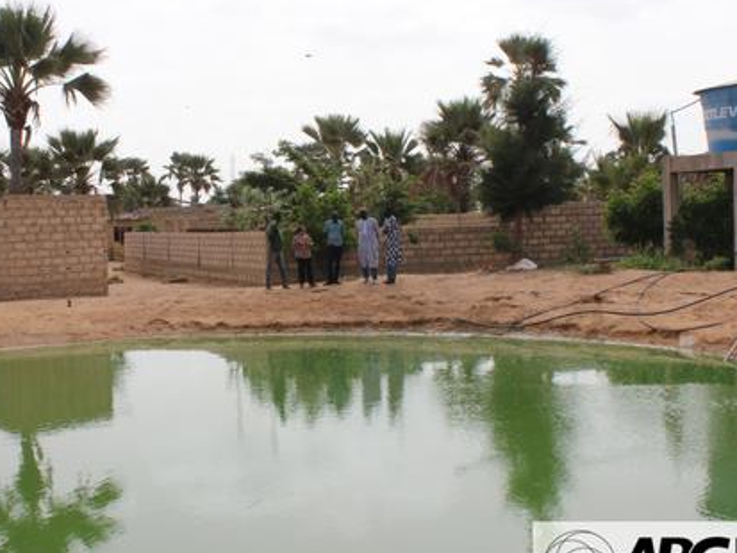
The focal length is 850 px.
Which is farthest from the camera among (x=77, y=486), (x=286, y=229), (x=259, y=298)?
(x=286, y=229)

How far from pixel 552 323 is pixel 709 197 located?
469cm

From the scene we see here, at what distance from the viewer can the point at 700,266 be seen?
14979mm

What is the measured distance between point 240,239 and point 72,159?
10.4 m

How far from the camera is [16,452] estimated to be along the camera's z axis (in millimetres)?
7303

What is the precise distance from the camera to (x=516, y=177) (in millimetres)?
17410

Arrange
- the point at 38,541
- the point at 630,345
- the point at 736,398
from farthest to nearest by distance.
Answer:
1. the point at 630,345
2. the point at 736,398
3. the point at 38,541

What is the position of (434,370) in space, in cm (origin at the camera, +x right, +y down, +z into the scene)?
(81, 116, 1067)

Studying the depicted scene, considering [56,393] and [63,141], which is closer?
[56,393]

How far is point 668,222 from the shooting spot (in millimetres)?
15729

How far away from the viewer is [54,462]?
6.93m

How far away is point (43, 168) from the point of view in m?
25.5

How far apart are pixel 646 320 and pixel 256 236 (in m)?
7.63

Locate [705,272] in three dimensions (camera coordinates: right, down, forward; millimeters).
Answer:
(5309, -84, 13926)

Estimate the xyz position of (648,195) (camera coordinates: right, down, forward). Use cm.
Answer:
(531, -156, 1660)

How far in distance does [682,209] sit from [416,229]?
5.33 metres

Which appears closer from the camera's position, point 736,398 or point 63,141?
point 736,398

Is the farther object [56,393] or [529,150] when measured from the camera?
[529,150]

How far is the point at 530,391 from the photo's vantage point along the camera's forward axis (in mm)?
9268

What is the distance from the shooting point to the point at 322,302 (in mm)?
14260

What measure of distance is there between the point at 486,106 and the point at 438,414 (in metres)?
15.3

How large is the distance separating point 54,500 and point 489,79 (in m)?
19.7

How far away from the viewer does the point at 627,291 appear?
43.9 ft
